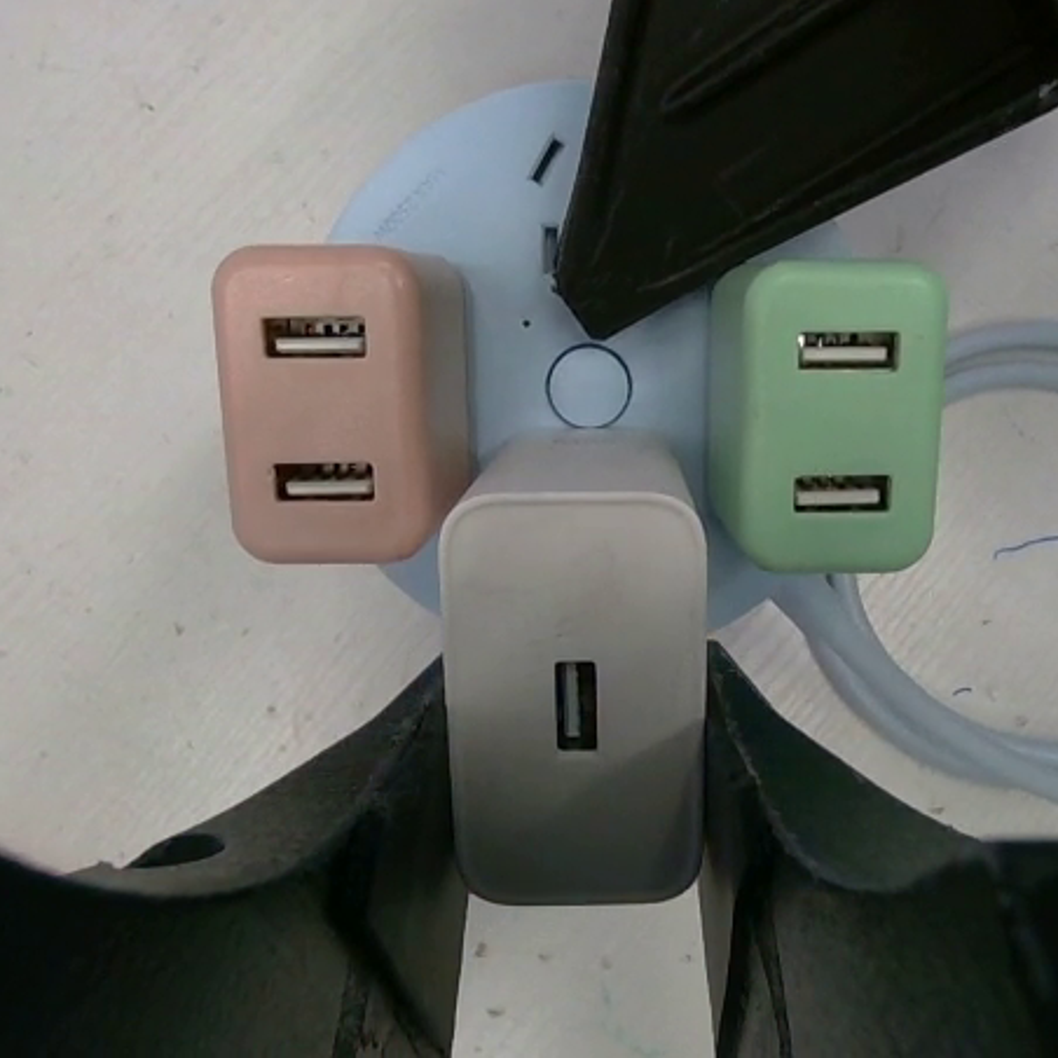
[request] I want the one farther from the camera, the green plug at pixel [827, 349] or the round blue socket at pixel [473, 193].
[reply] the round blue socket
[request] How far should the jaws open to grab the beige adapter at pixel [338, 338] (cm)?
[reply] 3.3 centimetres
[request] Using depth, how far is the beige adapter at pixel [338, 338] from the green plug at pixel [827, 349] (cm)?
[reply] 5.8 centimetres
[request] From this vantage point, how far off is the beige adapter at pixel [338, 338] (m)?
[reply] 0.109 metres
